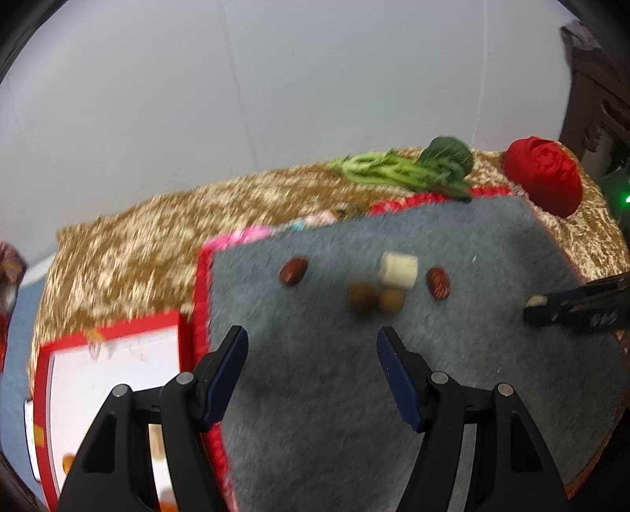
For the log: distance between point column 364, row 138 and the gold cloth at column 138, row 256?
12.0 inches
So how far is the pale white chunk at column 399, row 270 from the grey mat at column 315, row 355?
3.2 inches
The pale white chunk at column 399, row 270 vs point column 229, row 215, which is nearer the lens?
the pale white chunk at column 399, row 270
